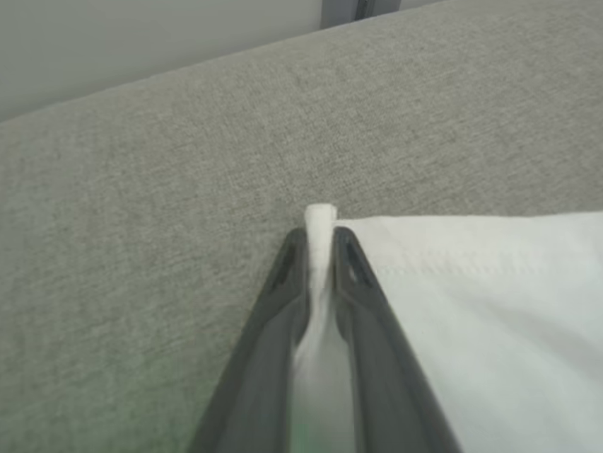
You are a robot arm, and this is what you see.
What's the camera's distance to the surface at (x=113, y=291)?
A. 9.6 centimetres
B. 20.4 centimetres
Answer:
A
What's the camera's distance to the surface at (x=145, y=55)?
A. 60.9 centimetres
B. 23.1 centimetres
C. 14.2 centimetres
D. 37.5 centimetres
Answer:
D
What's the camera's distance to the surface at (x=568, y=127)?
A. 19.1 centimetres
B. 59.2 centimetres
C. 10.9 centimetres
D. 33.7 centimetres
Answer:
C
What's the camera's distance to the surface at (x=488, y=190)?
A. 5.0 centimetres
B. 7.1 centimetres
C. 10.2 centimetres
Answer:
C
